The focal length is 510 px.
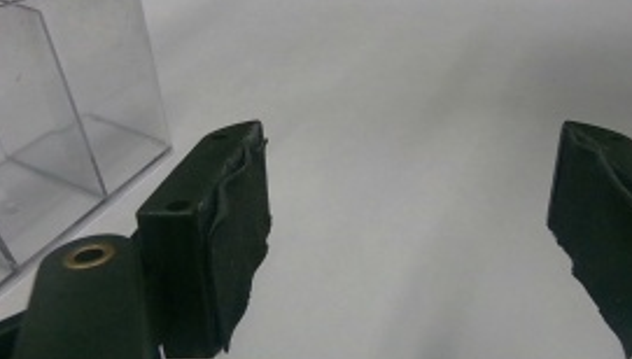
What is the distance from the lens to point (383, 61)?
31.5cm

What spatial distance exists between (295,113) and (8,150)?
5.24 inches

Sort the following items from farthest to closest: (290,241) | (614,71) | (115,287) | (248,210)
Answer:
(614,71)
(290,241)
(248,210)
(115,287)

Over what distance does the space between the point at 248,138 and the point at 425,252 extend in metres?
0.115

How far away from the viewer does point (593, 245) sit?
0.087 meters

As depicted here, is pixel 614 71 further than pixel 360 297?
Yes

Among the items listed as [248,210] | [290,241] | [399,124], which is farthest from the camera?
[399,124]

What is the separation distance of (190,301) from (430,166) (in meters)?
0.174

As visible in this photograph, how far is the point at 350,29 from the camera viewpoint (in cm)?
35.0

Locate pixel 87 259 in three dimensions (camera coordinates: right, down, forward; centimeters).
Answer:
(-3.4, 1.2, 8.0)

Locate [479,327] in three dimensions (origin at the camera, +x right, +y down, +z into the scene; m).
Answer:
(0.057, 0.052, 0.170)

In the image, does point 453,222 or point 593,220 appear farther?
point 453,222

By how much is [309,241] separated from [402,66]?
0.507ft

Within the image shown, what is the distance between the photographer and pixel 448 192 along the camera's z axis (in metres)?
0.224

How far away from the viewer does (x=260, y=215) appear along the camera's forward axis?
0.345ft

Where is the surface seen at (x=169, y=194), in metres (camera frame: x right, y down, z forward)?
(-0.023, 0.002, 0.083)

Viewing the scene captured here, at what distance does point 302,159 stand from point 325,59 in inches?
3.91

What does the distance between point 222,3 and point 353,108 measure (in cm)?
15.9

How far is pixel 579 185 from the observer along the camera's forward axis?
0.091 meters

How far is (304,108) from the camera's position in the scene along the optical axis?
0.896 feet

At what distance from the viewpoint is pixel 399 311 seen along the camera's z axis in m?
0.176

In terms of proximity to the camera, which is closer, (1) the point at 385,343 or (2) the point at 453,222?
(1) the point at 385,343

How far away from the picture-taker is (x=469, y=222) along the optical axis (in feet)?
0.684
